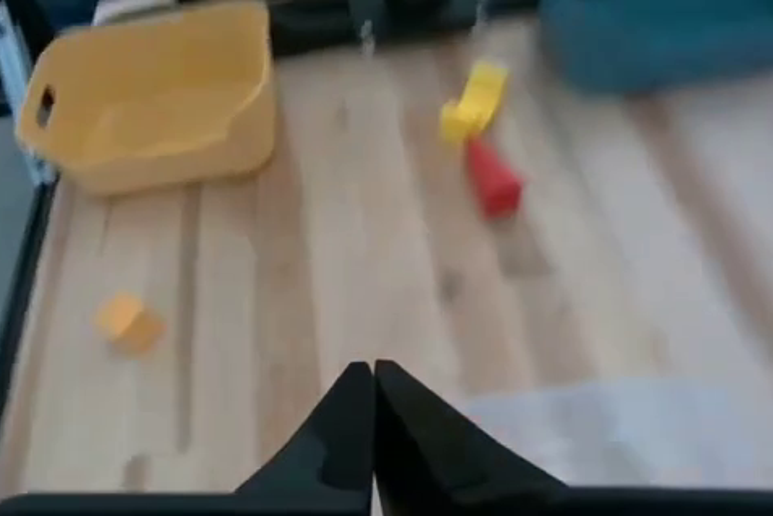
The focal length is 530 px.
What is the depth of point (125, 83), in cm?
49.7
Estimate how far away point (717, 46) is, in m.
0.386
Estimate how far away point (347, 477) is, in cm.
6.0
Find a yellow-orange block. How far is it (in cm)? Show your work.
Location: (130, 325)
Opposite edges: (107, 302), (151, 346)
Apparent size = √((151 − 107)² + (346 − 302)²) = 62 px
Actual size ≈ 4.4 cm
Depth = focal length × actual size / apparent size = 530 × 4.4 / 62 = 37.6 cm
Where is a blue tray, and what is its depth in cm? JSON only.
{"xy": [627, 46], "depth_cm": 38.3}
